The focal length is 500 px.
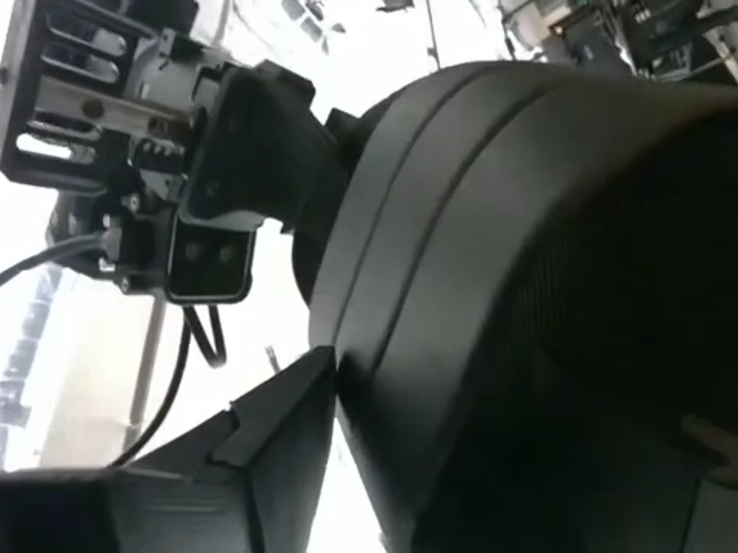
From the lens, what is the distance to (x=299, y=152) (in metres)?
0.167

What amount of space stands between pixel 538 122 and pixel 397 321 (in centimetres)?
4.3

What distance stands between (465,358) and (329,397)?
32mm

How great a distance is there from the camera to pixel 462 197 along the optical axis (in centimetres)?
8.6

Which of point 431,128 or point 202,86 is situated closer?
point 431,128

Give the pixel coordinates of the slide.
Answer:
[589,277]

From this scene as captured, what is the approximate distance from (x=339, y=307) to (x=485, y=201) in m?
0.046

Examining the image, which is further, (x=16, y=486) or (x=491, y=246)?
(x=491, y=246)

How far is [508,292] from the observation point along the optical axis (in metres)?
0.073

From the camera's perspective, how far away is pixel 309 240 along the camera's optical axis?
0.173 meters

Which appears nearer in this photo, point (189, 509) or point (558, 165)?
point (189, 509)

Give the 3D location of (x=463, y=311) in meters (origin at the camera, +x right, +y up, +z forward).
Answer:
(0.015, -0.005, 0.078)

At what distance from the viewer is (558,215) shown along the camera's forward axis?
70 millimetres

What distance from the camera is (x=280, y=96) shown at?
0.540 ft

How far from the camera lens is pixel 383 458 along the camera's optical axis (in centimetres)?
9.1

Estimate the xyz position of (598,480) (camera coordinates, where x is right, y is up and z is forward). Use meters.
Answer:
(0.037, -0.033, 0.077)

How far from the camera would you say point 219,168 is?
6.75 inches

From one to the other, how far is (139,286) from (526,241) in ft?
0.586
